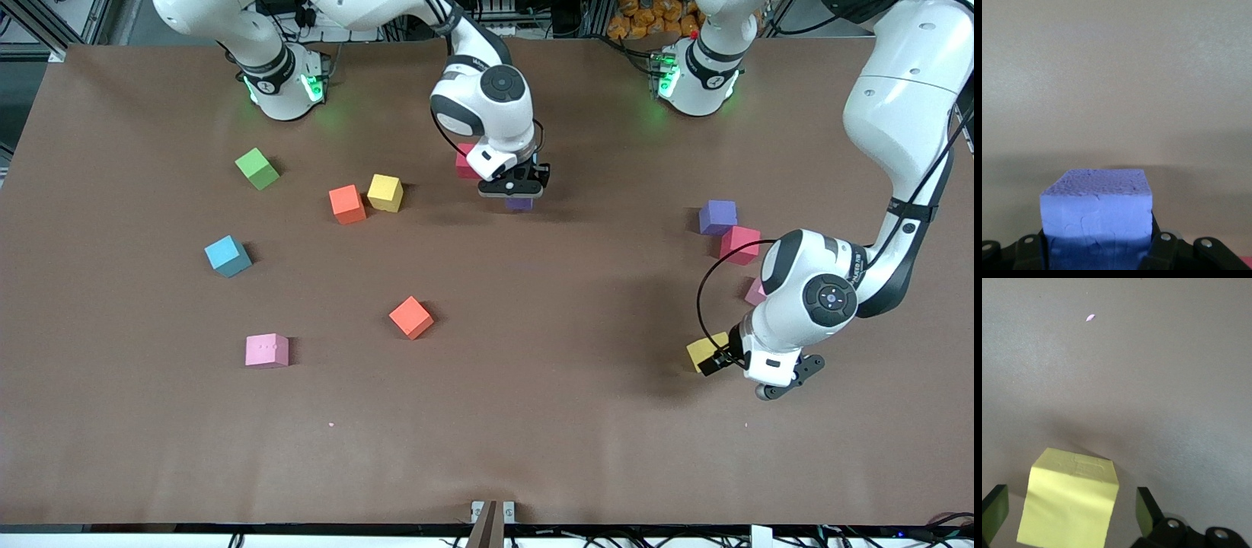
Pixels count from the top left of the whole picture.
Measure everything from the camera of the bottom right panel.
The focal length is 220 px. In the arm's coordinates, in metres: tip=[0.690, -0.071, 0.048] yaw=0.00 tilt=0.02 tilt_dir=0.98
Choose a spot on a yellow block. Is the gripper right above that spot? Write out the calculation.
Yellow block: at (1068, 503)
Where the gripper would land: (1072, 497)
Gap right in the picture ~ -0.002 m
Gap up in the picture ~ -0.001 m
Picture right, in the arm's axes = (cos(yaw), sin(yaw)) = (cos(0.00), sin(0.00)) = (1.000, 0.000)
Picture up, in the arm's axes = (-sin(yaw), cos(yaw)) = (0.000, 1.000)
Move = gap right * picture right + gap up * picture up = -0.002 * (1.000, 0.000) + (-0.001) * (0.000, 1.000) = (-0.002, -0.001) m
Goal = tip + move = (0.690, -0.071) + (-0.002, -0.001) = (0.688, -0.072) m
Distance to move = sqrt((-0.002)**2 + (-0.001)**2) = 0.002 m
Lined up (within 0.02 m)? 0.002 < 0.02, so yes
